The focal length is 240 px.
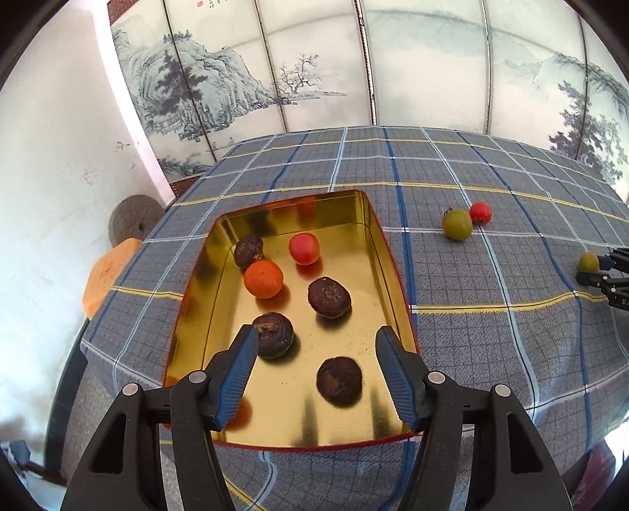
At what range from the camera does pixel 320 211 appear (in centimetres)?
27.3

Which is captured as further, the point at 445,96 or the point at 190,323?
the point at 445,96

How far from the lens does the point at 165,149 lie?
1253mm

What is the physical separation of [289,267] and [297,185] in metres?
0.18

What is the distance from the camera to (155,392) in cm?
6.6

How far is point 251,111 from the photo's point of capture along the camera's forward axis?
1.05 m

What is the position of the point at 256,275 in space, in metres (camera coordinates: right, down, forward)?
(-0.055, 0.009, 0.220)

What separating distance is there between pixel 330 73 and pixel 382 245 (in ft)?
3.12

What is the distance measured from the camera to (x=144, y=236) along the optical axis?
129.6cm

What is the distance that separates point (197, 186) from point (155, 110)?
47.39 inches

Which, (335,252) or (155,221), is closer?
(335,252)

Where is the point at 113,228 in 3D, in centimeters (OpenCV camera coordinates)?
(-122.7, -22.5, 107.4)

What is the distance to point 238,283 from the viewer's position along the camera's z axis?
0.840ft

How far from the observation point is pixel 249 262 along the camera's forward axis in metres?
0.25

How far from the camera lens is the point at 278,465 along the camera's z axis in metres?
0.13

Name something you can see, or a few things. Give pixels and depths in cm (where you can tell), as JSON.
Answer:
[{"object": "yellow-green tomato", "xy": [589, 261]}, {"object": "green tomato", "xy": [457, 225], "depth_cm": 22.7}, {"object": "gold-lined red toffee tin", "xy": [374, 251]}, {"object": "orange cushion", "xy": [105, 275]}, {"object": "red tomato", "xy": [480, 212], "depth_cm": 24.2}, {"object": "painted folding screen", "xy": [314, 66], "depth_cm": 76.5}]

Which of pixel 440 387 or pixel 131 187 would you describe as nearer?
pixel 440 387

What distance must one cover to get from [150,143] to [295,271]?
1695 millimetres
